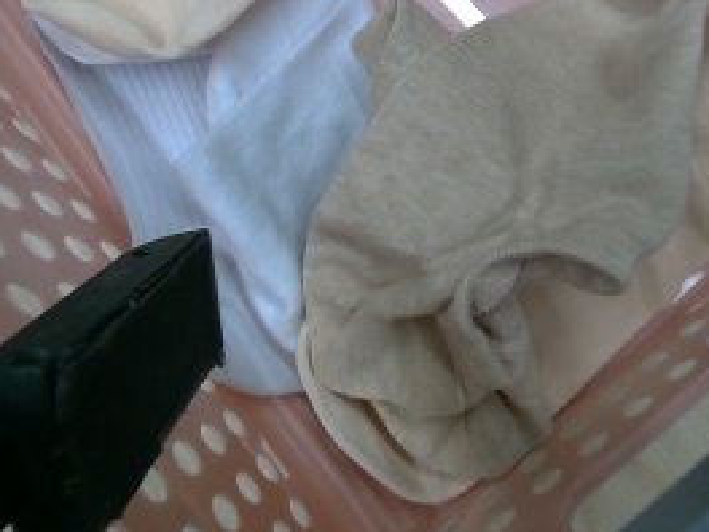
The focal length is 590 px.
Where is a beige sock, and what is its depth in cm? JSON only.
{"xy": [522, 175], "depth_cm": 15.7}
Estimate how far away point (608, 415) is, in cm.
16.1
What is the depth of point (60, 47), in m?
0.175
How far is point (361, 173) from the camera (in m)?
0.158
